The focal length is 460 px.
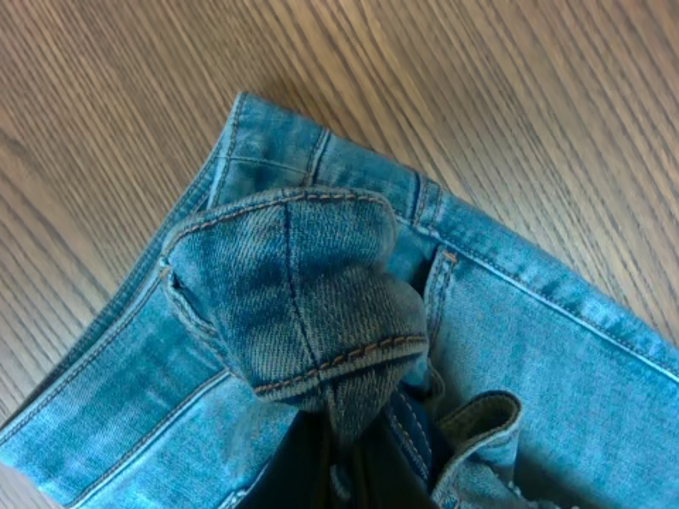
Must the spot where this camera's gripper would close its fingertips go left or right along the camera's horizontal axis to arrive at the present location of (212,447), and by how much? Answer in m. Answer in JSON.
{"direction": "left", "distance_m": 0.059}

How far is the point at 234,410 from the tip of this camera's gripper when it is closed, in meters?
0.131

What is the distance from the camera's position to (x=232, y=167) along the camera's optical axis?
0.202 m

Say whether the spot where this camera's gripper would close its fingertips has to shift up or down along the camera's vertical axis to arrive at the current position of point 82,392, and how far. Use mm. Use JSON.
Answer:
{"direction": "down", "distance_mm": 31}

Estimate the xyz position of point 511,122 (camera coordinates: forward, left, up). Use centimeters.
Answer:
(20.3, -7.6, 5.9)

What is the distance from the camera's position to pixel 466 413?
207 mm

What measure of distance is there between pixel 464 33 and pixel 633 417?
0.193m

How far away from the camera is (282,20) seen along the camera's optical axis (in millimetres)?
200

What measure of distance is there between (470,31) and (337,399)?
0.585 ft

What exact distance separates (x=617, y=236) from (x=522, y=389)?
0.270ft

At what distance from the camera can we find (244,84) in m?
0.204

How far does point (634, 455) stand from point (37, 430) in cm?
28.5

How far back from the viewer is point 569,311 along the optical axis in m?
0.208

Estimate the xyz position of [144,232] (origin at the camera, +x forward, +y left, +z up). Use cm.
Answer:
(21.2, 9.0, 1.0)

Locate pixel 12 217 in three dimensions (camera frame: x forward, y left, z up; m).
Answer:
(0.213, 0.152, 0.017)

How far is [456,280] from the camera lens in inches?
8.13

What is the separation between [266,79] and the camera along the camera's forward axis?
0.203 metres

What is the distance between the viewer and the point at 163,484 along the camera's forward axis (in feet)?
0.719

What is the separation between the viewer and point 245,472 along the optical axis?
214 millimetres

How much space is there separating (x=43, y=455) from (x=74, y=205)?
0.400 feet

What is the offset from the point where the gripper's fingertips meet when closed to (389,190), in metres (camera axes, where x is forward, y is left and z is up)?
(0.107, -0.022, 0.062)
